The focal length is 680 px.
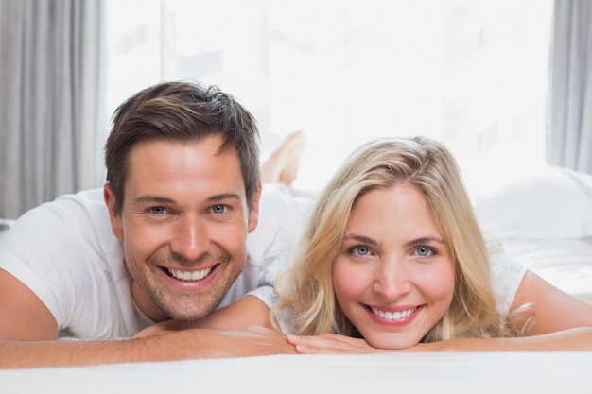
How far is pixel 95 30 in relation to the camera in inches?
180

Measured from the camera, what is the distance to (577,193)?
267 cm

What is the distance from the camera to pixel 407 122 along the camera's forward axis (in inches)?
188

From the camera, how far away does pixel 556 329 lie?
5.02 ft

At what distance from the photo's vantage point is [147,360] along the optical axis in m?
1.15

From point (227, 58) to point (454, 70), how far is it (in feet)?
5.14

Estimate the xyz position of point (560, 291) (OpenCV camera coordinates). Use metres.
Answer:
(0.64, 0.23, 1.65)

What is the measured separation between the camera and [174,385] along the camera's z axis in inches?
38.3

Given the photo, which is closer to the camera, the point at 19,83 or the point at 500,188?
the point at 500,188

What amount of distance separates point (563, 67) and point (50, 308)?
12.6ft

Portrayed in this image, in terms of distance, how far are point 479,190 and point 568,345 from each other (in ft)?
5.72

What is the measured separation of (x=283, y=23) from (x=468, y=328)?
137 inches

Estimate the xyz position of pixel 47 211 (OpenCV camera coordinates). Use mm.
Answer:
(-662, 38, 1825)

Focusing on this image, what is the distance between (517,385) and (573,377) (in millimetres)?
93

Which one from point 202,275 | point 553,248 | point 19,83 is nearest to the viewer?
point 202,275

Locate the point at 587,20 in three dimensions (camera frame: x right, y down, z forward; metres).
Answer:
(1.90, -1.15, 4.46)

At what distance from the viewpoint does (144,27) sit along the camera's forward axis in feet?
15.3

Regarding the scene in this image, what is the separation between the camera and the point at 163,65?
466 cm

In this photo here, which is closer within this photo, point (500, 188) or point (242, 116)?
point (242, 116)

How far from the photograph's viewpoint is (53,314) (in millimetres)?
1631

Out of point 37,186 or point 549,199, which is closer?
point 549,199

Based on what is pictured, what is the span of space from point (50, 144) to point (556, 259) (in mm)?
3520

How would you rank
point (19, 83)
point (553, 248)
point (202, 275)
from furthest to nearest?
point (19, 83)
point (553, 248)
point (202, 275)
